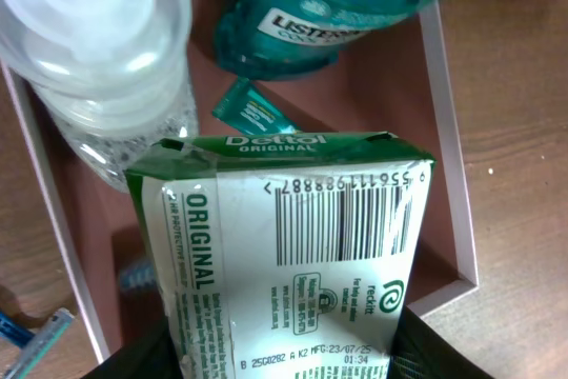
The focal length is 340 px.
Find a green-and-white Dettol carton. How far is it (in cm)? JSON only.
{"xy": [280, 215], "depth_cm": 6.0}
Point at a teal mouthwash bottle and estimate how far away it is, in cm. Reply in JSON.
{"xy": [282, 37], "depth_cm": 16.6}
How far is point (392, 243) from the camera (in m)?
0.065
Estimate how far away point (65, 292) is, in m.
0.204
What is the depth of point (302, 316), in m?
0.069
